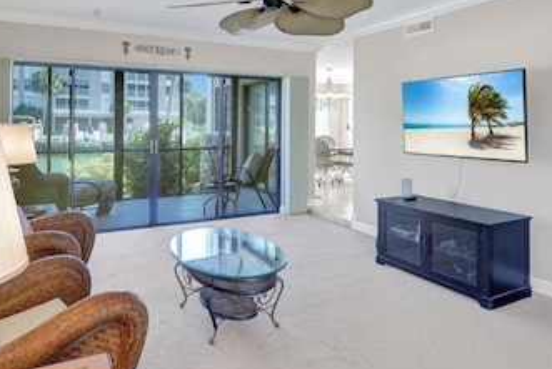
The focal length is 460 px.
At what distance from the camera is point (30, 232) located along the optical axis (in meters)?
2.92

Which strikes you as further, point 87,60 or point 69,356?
point 87,60

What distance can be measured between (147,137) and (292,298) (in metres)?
3.25

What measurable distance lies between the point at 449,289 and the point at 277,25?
244 centimetres

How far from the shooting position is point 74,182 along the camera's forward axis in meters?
5.59

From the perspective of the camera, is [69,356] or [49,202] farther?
[49,202]

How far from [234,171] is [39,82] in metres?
2.67

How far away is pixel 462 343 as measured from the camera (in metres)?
2.87

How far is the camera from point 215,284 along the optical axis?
288cm

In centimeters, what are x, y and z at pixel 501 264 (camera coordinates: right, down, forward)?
(167, 58, 339)

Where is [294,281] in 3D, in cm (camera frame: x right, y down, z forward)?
(16, 79, 393)

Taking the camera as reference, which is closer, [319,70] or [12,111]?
[12,111]

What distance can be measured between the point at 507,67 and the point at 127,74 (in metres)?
4.30

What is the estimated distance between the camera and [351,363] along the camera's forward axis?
8.75 feet

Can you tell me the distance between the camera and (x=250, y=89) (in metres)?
6.54

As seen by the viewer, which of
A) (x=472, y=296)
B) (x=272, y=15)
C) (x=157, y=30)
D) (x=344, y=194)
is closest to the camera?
(x=272, y=15)

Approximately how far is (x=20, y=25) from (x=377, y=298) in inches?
180

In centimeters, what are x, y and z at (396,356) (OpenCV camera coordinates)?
(70, 97, 273)

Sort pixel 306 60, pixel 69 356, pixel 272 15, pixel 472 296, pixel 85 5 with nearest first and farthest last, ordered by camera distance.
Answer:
pixel 69 356 → pixel 272 15 → pixel 472 296 → pixel 85 5 → pixel 306 60

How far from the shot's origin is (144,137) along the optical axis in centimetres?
588

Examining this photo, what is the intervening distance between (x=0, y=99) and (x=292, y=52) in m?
3.65

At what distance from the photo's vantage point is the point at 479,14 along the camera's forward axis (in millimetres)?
3900

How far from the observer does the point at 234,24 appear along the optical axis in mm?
3051
